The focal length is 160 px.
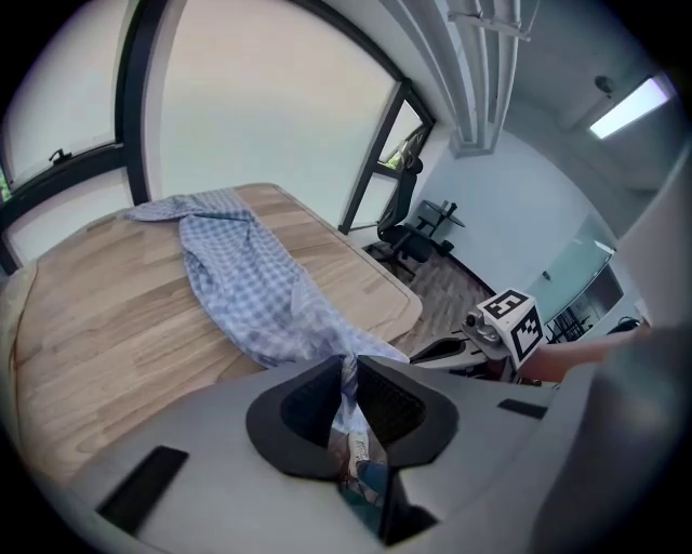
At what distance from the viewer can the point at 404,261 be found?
209.4 cm

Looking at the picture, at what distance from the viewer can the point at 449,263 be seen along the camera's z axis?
274.0cm

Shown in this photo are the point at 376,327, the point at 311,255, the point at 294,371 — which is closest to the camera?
the point at 294,371

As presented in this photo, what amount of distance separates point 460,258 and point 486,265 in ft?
1.593

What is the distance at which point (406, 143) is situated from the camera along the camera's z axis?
177.6 cm

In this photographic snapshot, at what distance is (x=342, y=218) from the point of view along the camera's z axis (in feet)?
5.898

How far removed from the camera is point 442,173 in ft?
7.292

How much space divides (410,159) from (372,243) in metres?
1.056

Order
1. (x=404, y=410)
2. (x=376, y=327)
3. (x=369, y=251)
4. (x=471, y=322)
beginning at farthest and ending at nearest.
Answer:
(x=369, y=251), (x=376, y=327), (x=471, y=322), (x=404, y=410)

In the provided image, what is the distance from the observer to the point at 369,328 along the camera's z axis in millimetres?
298

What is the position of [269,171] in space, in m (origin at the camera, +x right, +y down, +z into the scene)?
(-0.500, -0.687, 0.893)

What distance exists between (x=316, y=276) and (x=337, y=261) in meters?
0.085

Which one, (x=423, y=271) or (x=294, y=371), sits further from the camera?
(x=423, y=271)

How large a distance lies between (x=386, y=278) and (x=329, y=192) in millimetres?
1286

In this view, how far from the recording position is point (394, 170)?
1773mm

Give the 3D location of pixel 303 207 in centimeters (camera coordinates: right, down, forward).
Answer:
(-16.0, -25.8, 56.1)

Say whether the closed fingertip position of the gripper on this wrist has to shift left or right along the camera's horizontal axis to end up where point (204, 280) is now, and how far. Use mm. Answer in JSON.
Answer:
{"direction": "left", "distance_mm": 246}

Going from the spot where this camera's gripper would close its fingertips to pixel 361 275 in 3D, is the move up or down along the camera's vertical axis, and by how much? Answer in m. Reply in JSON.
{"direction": "up", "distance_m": 0.059}

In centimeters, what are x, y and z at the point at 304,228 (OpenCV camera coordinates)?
(-12.5, -14.3, 46.0)

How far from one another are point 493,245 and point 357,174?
2.520 meters

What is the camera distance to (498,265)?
2.211m

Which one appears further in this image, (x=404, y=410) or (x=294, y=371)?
(x=294, y=371)

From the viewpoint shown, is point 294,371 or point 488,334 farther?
point 488,334

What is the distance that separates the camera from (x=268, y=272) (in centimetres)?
28.9

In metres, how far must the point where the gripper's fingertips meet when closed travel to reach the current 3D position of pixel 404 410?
0.054

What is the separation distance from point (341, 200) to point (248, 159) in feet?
3.315

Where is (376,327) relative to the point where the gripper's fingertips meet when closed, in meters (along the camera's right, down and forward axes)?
(0.049, 0.043, 0.196)
